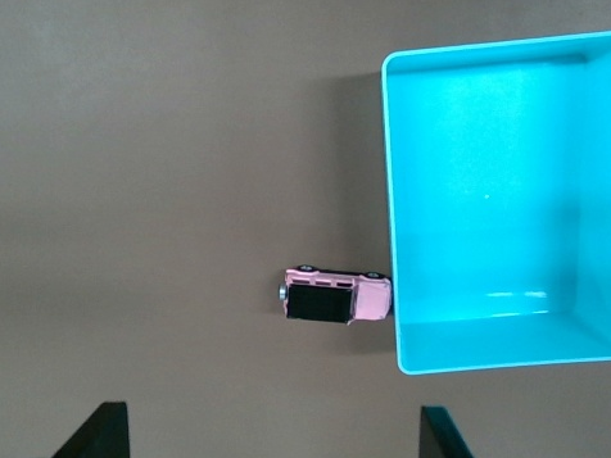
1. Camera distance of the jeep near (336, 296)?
approx. 552 mm
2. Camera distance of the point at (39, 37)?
approx. 545 mm
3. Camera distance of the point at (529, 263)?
approx. 583 mm
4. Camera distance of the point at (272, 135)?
approx. 560 mm
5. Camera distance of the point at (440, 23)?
approx. 525 mm
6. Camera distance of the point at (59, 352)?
approx. 636 mm
